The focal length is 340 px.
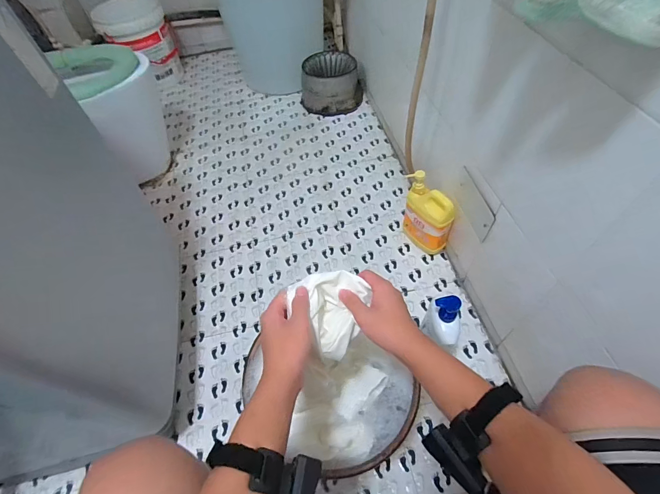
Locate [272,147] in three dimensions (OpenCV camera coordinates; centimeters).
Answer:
(-24.6, -42.8, 146.8)

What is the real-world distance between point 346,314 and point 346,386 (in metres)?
0.217

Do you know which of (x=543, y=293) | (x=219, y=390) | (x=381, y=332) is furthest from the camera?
(x=219, y=390)

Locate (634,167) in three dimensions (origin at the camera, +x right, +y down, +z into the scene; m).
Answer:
(0.405, -0.106, 0.456)

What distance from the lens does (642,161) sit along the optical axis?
0.443m

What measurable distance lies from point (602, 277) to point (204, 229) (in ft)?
3.680

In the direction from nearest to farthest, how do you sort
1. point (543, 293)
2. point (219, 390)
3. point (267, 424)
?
point (267, 424)
point (543, 293)
point (219, 390)

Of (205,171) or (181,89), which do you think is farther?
(181,89)

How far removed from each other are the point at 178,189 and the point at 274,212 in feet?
1.411

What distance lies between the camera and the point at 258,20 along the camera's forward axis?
5.135ft

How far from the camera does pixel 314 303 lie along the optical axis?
1.534 ft

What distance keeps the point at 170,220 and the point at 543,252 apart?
45.93 inches

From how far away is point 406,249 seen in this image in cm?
110.2

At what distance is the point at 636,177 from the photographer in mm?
458

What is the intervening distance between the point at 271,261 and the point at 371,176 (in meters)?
0.512

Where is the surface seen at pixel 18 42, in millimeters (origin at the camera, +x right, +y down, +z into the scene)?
(-482, -317, 530)

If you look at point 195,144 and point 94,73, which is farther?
point 195,144

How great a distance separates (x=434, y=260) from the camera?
3.541 ft

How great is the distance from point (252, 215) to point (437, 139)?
2.220ft

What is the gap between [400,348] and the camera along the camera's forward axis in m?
0.409

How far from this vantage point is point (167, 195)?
1346 millimetres

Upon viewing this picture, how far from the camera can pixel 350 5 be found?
5.049 feet

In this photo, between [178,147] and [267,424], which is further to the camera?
[178,147]
